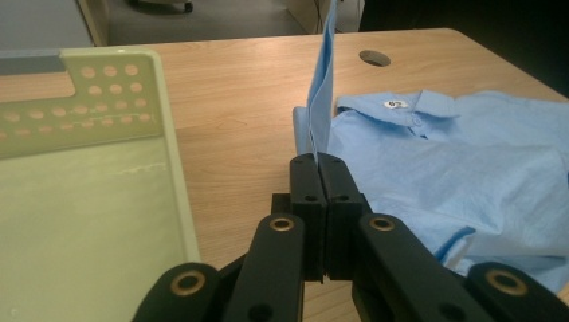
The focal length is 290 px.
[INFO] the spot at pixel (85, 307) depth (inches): 6.9
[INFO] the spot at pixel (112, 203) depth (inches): 8.8
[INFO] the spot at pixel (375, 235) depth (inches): 2.6
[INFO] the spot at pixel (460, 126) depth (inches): 13.0
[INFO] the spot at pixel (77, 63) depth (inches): 8.4
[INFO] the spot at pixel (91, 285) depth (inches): 7.2
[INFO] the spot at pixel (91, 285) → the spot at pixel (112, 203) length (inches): 2.4
